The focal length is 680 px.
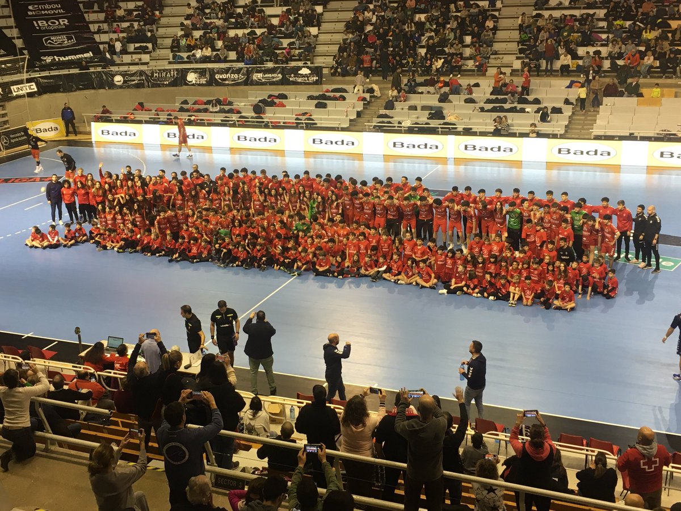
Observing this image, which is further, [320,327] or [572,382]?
[320,327]

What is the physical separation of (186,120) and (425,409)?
1318 inches

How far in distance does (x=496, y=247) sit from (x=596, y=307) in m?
2.85

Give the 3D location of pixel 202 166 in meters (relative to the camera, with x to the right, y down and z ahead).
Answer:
(-6.34, -4.12, 31.41)

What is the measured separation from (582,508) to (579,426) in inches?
182

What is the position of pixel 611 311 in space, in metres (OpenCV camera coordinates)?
(6.48, 1.35, 16.30)

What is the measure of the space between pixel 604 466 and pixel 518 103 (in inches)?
1100

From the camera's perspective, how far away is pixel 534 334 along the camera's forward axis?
1543cm

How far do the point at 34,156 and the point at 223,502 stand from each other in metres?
28.7

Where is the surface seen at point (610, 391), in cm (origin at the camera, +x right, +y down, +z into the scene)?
(519, 261, 1308)

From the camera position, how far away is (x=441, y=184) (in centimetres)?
2667

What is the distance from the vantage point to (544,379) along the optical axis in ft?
44.5

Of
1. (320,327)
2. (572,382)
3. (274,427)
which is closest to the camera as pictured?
(274,427)

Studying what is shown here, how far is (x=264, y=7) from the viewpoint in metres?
44.6

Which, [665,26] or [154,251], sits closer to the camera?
[154,251]

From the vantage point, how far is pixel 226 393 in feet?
28.0

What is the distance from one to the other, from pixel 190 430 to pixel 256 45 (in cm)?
3790

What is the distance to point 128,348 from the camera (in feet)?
48.2

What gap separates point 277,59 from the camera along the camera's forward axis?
134 ft

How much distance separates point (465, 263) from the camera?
1772 centimetres

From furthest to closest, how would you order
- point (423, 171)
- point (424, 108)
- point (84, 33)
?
point (84, 33), point (424, 108), point (423, 171)

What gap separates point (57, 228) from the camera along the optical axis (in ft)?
78.4
